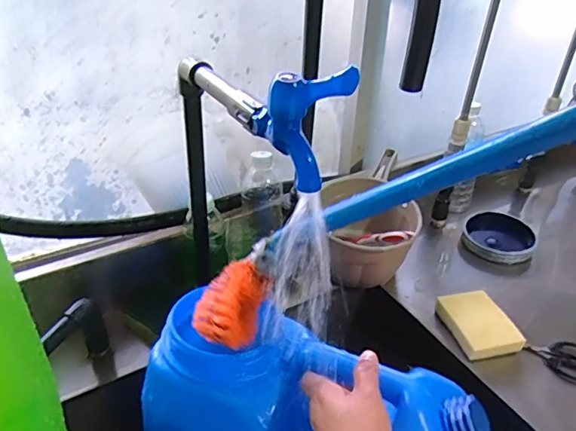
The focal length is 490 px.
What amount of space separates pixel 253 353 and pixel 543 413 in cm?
37.9

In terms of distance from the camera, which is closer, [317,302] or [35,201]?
[317,302]

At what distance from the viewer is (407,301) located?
735 mm

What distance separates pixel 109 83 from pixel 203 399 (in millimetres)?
459

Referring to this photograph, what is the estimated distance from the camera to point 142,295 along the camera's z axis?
2.421 ft

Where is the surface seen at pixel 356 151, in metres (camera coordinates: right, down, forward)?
(0.129, -0.120, 0.922)

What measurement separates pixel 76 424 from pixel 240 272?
0.543 meters

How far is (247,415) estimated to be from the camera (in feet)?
1.450

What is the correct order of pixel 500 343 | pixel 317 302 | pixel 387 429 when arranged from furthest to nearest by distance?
pixel 500 343 > pixel 317 302 > pixel 387 429

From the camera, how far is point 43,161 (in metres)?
0.693

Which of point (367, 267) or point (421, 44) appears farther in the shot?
point (367, 267)

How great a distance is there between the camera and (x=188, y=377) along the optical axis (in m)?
0.455

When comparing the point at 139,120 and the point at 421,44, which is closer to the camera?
the point at 421,44

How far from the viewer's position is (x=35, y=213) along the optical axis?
0.722 m

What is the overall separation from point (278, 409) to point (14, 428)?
0.212 m

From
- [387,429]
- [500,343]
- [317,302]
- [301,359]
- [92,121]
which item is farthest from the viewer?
[92,121]

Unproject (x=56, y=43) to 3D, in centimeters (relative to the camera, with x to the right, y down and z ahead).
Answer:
(-29.9, -22.2, 63.1)

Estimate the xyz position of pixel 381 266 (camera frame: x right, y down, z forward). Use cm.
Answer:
(13.7, 7.4, 71.3)

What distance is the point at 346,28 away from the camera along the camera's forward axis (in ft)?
2.805

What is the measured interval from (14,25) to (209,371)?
0.482m

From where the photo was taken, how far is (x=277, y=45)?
0.786 m

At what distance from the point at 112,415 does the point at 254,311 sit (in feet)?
1.783

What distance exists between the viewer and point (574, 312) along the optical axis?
748mm
